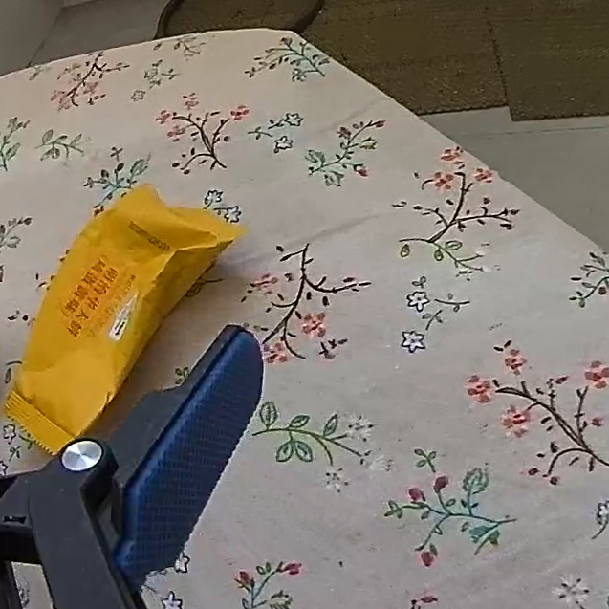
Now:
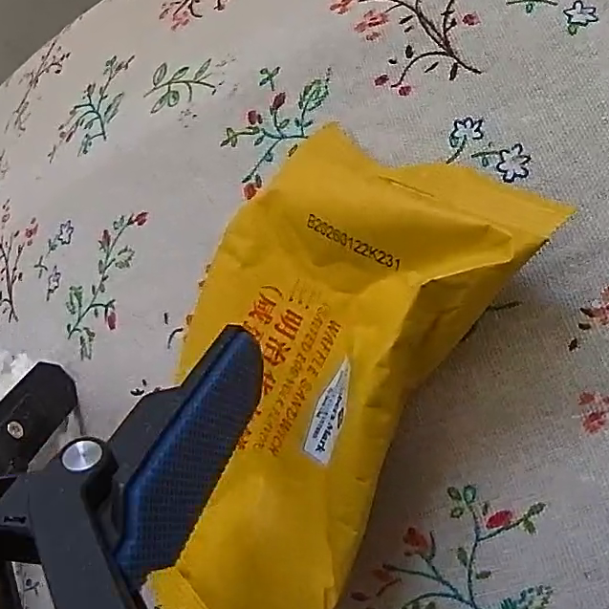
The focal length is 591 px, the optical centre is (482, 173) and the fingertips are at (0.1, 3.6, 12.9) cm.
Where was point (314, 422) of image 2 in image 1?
[115, 321]
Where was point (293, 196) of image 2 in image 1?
[123, 213]
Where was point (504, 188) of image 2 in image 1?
[219, 218]
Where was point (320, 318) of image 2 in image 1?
[126, 273]
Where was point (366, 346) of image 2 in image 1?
[145, 284]
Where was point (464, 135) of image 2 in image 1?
[211, 198]
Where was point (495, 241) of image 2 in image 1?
[208, 237]
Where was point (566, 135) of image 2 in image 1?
[259, 202]
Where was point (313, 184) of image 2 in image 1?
[133, 209]
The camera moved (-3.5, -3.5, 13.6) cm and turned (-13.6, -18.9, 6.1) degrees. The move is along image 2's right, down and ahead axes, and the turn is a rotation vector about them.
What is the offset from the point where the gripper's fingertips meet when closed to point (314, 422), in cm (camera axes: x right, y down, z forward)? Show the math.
Same point in image 1: (115, 321)
Lens distortion: too large to triangulate
Estimated depth ≈ 11.4 cm
Right of the camera ≈ -3.6 cm
Down from the camera ≈ 5.3 cm
Offset = (right, down, depth) − fingertips = (-3.6, 5.3, 11.4) − (0.1, 3.6, 12.9) = (-3.7, 1.7, -1.5) cm
Would the fingertips close on that exact spot? maybe
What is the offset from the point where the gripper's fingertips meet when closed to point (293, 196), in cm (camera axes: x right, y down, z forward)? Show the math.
Same point in image 1: (123, 213)
Lens distortion: too large to triangulate
Estimated depth ≈ 13.2 cm
Right of the camera ≈ -4.4 cm
Down from the camera ≈ 0.5 cm
Offset = (right, down, depth) − fingertips = (-4.4, 0.5, 13.2) − (0.1, 3.6, 12.9) = (-4.5, -3.1, 0.3) cm
Would the fingertips close on that exact spot? no
